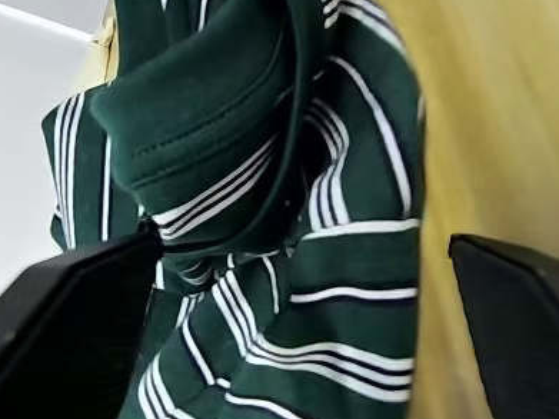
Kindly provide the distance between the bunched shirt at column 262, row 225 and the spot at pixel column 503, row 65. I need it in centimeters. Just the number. 8.8
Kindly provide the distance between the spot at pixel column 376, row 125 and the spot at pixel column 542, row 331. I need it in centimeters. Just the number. 8.7
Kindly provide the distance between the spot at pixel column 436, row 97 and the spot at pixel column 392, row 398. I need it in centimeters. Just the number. 9.0
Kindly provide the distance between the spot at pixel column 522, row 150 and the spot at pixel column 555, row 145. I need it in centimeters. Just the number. 0.8
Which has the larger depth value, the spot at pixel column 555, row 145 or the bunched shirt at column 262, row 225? bunched shirt at column 262, row 225
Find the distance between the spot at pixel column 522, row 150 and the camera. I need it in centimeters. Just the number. 11.0
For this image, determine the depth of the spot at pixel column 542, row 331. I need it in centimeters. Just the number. 6.3
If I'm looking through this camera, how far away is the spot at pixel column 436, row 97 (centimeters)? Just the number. 13.3
